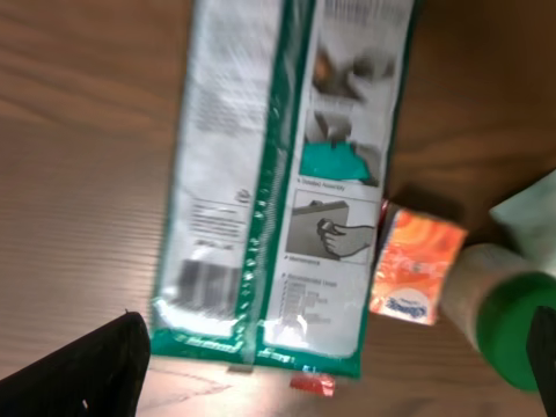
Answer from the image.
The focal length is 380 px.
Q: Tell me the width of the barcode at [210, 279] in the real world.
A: 3.7 cm
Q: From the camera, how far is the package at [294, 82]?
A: 22.6 cm
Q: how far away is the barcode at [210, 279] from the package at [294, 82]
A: 13.1 cm
